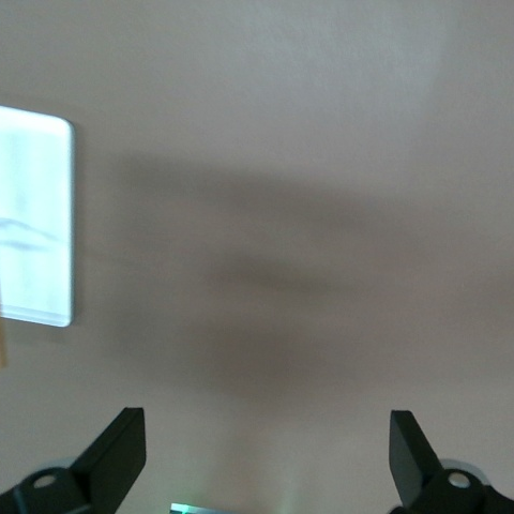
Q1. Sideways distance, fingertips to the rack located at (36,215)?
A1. Left: 27.0 centimetres

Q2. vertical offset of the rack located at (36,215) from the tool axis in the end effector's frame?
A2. Up: 8.7 centimetres

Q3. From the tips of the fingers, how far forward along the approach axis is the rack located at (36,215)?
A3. Approximately 28.8 centimetres

